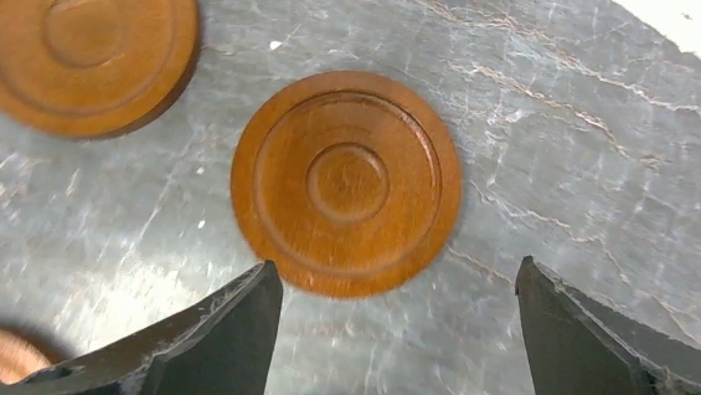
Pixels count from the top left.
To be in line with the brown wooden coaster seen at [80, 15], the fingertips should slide 16 cm to the left.
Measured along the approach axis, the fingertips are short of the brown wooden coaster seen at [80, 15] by 16 cm.
